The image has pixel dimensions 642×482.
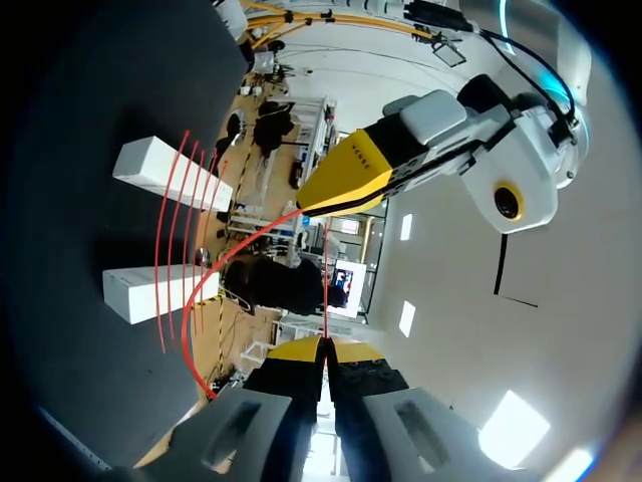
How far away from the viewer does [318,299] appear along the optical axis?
1.665 m

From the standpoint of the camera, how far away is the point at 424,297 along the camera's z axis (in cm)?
307.8

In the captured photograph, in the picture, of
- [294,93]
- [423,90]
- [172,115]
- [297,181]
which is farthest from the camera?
[297,181]

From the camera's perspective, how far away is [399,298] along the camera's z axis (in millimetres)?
4273

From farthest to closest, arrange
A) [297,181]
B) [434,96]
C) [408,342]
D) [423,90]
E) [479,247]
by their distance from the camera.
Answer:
[297,181], [408,342], [423,90], [479,247], [434,96]

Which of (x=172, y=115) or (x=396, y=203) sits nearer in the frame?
(x=172, y=115)

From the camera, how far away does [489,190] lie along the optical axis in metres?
0.114

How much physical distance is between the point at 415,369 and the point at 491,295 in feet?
5.917

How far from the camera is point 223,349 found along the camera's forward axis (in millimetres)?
2139

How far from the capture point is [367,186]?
9.4 centimetres

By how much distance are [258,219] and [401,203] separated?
4.454 m

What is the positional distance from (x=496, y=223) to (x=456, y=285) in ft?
8.540

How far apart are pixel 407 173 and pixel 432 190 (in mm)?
3991

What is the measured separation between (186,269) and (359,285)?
80.04 inches

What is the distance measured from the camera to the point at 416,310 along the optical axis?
128.54 inches

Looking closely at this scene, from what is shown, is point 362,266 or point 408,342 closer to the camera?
point 362,266

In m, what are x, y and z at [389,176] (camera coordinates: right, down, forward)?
(0.031, -0.034, 0.095)

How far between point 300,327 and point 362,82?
15.400ft

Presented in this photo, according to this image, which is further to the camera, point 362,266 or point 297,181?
point 297,181

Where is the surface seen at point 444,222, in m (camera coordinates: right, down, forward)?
(1.797, -0.353, 2.831)

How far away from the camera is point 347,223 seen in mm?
6175

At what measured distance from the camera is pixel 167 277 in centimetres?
30.9

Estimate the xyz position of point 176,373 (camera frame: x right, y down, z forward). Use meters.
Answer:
(-0.439, 0.371, 0.416)
